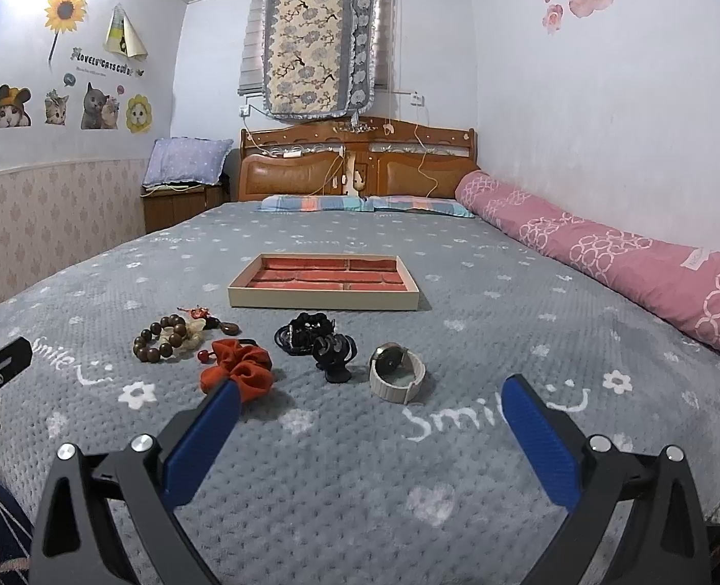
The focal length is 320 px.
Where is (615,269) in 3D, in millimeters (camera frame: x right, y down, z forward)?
(658, -55, 612)

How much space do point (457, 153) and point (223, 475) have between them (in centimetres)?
246.2

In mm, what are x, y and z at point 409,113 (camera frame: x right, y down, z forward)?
(367, -1355, 2097)

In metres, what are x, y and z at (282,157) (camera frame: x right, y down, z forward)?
(-0.584, -0.994, 2.136)

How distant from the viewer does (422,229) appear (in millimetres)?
1327

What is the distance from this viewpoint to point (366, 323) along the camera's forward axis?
49.2 centimetres

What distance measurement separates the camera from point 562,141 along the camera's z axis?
109.3 centimetres

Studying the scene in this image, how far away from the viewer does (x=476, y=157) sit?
2161 mm

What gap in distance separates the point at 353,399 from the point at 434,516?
0.154m

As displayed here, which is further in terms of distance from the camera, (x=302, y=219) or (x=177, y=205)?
(x=177, y=205)

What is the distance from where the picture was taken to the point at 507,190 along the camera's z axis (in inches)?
62.57

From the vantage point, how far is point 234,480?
20.5 centimetres

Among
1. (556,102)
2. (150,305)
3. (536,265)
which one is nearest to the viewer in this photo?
(150,305)

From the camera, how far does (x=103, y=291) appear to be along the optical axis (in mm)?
537

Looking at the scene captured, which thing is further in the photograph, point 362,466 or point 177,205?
point 177,205

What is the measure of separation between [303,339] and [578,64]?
1.501 m

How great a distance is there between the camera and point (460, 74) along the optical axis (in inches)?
77.21

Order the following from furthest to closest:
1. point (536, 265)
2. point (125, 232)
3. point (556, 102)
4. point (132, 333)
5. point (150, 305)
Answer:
point (125, 232) → point (556, 102) → point (536, 265) → point (150, 305) → point (132, 333)

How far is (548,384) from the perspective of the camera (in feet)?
1.040

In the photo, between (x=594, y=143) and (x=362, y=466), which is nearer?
(x=362, y=466)

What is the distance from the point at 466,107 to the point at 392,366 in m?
2.419

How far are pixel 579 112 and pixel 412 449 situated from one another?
1.414 m

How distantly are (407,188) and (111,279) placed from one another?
6.285 feet
